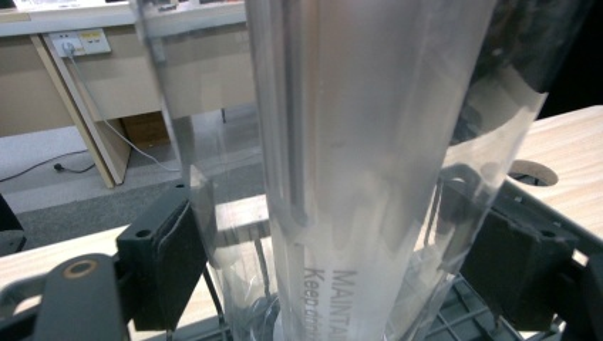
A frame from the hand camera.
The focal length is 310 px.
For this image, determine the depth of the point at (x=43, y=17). The camera is 102.8 cm from the point at (x=43, y=17).
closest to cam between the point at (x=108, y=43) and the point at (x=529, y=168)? The point at (x=529, y=168), by the look of it.
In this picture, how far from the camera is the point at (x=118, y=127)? Its depth is about 148.2 cm.
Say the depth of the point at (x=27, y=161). Estimated at 165.9 cm.
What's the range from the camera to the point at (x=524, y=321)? That's 7.0 cm.
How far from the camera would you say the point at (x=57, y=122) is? Somewhere near 122.5 cm.
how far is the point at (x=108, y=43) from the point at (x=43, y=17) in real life approx 18.9 cm
